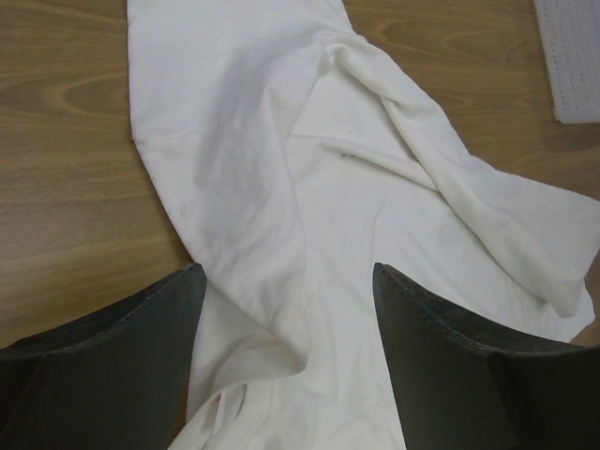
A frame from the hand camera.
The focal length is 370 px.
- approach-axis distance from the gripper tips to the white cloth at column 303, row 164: 15 cm
